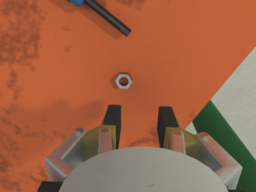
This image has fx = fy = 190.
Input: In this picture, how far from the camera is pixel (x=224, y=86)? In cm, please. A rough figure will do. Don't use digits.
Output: Ninety-four centimetres
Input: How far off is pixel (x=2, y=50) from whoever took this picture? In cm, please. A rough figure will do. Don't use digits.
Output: Twenty-one centimetres
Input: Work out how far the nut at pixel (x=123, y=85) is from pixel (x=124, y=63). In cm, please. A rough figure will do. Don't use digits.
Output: Two centimetres
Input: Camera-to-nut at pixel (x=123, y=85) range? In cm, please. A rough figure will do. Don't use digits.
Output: Twenty-one centimetres
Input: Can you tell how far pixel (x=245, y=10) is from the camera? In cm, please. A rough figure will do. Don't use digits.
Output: Eighteen centimetres
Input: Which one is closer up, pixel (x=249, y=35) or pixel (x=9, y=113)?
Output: Pixel (x=249, y=35)
